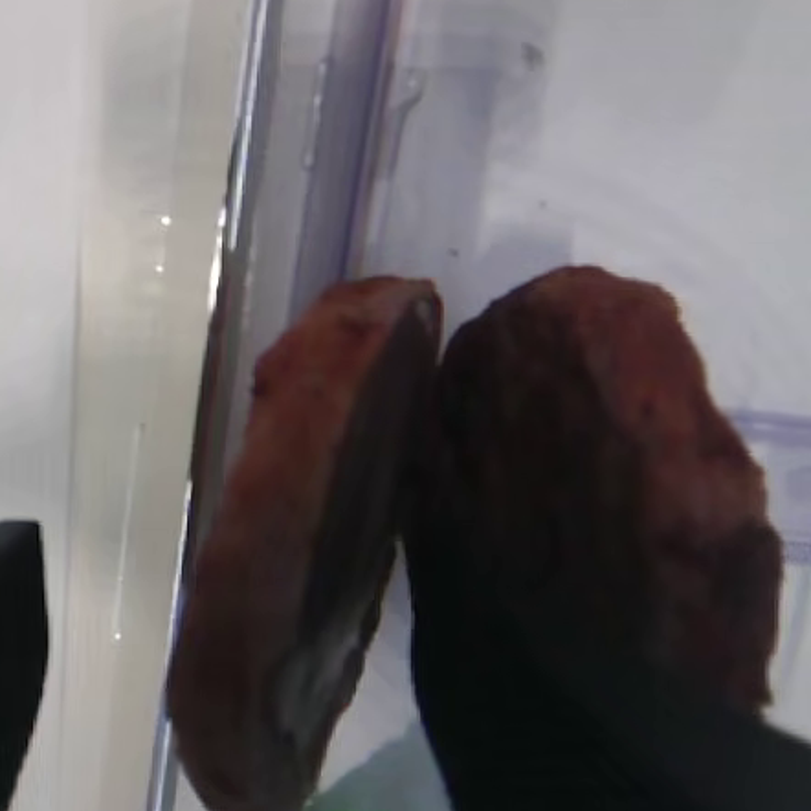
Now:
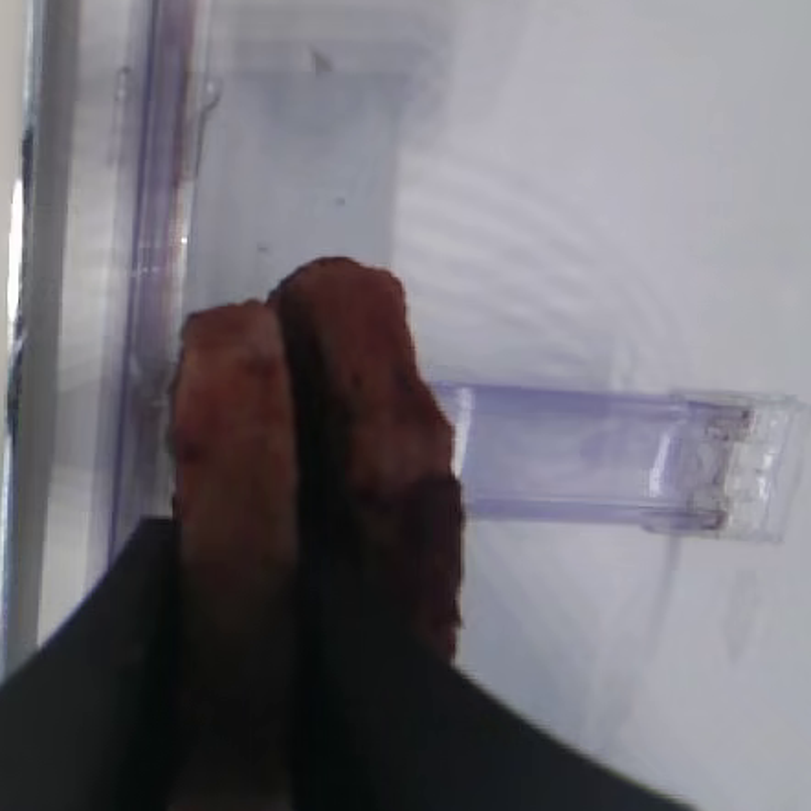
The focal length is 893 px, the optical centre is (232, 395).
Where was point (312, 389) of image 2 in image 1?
[578, 416]
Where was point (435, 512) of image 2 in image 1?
[753, 569]
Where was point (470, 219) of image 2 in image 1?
[681, 227]
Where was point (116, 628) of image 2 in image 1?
on the gripper
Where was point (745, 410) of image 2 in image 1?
out of view
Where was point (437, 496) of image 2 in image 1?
[755, 549]
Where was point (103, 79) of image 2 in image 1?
[303, 69]
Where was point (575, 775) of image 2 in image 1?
on the gripper
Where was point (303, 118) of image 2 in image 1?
[511, 114]
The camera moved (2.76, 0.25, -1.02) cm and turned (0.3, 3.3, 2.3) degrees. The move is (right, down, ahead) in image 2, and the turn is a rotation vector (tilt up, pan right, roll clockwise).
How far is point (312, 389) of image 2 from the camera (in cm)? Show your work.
Match in image 1: (578, 416)
Lens distortion: small
With the camera's turn undone = (578, 416) rotated by (-0.3, -3.3, -2.3) degrees = (521, 408)
Parallax in x = 521 − 312 = 209 px
Pixels from centre = 521 − 232 = 289 px
Depth = (focal length × move right − pixels from centre × move ahead) ÷ parallax = (893 × 2.76 − 289 × (-1.02)) ÷ 209 = (2464.68 − (-294.78)) ÷ 209 = 2759.46 ÷ 209 = 13.2 cm
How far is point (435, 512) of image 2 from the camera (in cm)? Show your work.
Match in image 1: (753, 569)
Lens distortion: small
With the camera's turn undone = (753, 569) rotated by (-0.3, -3.3, -2.3) degrees = (693, 549)
Parallax in x = 693 − 435 = 258 px
Pixels from centre = 693 − 232 = 461 px
Depth = (focal length × move right − pixels from centre × move ahead) ÷ parallax = (893 × 2.76 − 461 × (-1.02)) ÷ 258 = (2464.68 − (-470.22)) ÷ 258 = 2934.9 ÷ 258 = 11.4 cm
